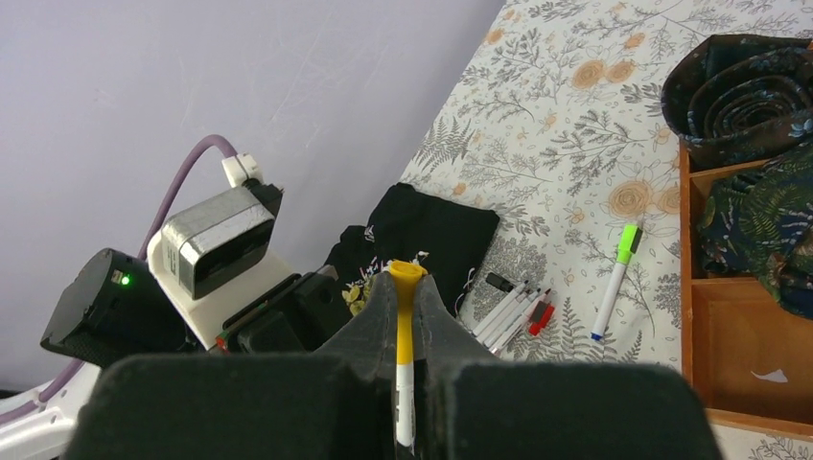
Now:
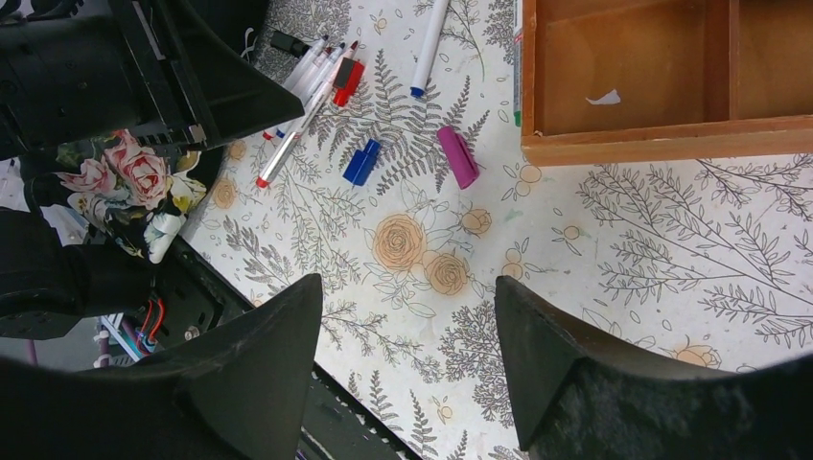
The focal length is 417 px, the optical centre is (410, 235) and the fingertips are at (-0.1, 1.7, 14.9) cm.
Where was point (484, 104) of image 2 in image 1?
[655, 357]
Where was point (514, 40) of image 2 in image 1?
[680, 311]
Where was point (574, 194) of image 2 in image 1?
[747, 457]
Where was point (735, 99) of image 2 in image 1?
out of view
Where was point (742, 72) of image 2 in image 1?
out of view
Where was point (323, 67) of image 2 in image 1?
[523, 303]
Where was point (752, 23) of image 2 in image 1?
out of view
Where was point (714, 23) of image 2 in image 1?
out of view
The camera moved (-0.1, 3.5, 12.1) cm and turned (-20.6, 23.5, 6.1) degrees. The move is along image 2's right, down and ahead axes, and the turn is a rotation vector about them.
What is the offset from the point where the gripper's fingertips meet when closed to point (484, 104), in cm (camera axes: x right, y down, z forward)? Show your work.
Match in image 1: (655, 357)
Lens distortion: small
Corrected for the turn = (655, 357) rotated by (20.6, -23.5, -6.1) degrees = (458, 182)
Shift in y = 182 - 104 = 78 px
Pixels from centre = 182 - 235 = -53 px
Depth = (focal length * move down - pixels from centre * move ahead) / shift = (417 * 3.5 - (-53) * 12.1) / 78 = (1459.5 - (-641.3)) / 78 = 2100.8 / 78 = 26.9 cm
Right of the camera = (x - centre x) * depth / focal length = (484 - 410) * 26.9 / 417 = 4.8 cm
Down from the camera = (y - centre y) * depth / focal length = (104 - 235) * 26.9 / 417 = -8.5 cm
Offset = (right, down, depth) - fingertips = (4.8, -8.5, 26.9) - (-0.1, 1.7, 14.9) = (4.9, -10.2, 12.0) cm
Is that point where the fingertips would close? no
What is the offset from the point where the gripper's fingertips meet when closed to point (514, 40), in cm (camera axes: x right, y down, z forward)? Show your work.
Match in image 1: (680, 311)
Lens distortion: small
Corrected for the turn = (680, 311) rotated by (20.6, -23.5, -6.1) degrees = (478, 141)
Shift in y = 141 - 40 = 101 px
Pixels from centre = 141 - 235 = -94 px
Depth = (focal length * move down - pixels from centre * move ahead) / shift = (417 * 3.5 - (-94) * 12.1) / 101 = (1459.5 - (-1137.4)) / 101 = 2596.9 / 101 = 25.7 cm
Right of the camera = (x - centre x) * depth / focal length = (514 - 410) * 25.7 / 417 = 6.4 cm
Down from the camera = (y - centre y) * depth / focal length = (40 - 235) * 25.7 / 417 = -12.0 cm
Offset = (right, down, depth) - fingertips = (6.4, -12.0, 25.7) - (-0.1, 1.7, 14.9) = (6.5, -13.7, 10.8) cm
Is that point where the fingertips would close? no
